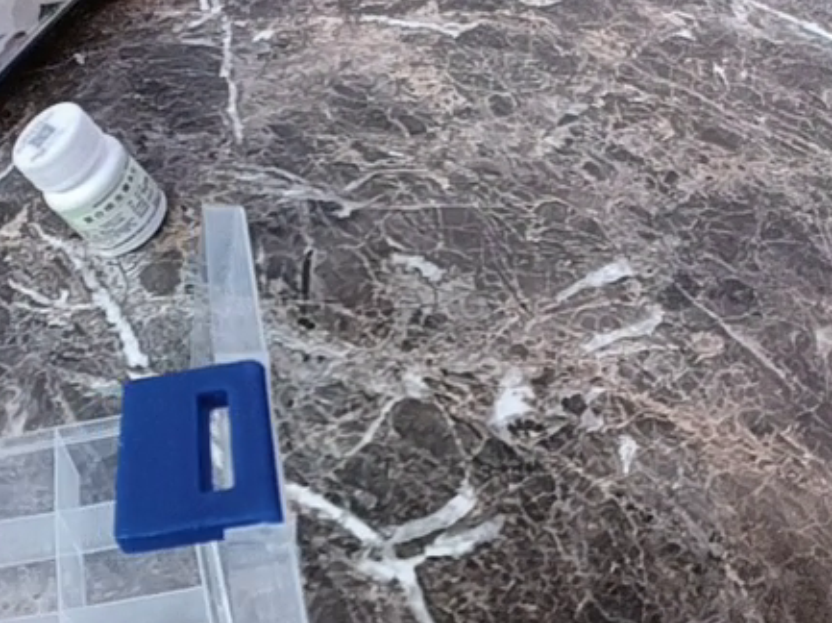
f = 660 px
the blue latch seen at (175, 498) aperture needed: 0.019 metres
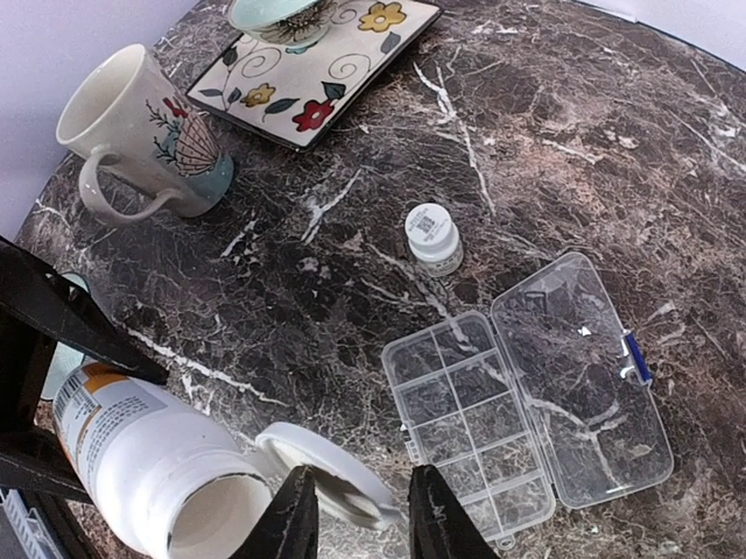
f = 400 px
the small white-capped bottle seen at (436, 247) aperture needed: 0.028 metres
